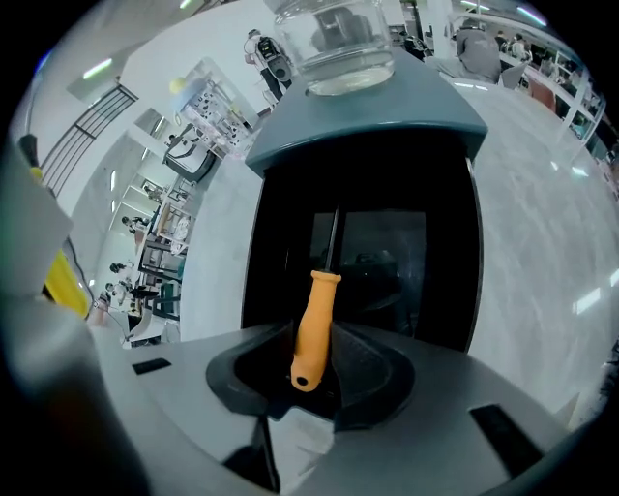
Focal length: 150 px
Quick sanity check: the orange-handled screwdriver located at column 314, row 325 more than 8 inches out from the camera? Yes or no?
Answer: no
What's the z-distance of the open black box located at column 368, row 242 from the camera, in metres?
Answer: about 0.141 metres
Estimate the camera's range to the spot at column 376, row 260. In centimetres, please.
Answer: about 13.3 centimetres
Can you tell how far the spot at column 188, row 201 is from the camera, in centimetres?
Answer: about 267.9 centimetres
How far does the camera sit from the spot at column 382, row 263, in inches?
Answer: about 5.1 inches
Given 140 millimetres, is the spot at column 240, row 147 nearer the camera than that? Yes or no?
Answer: no
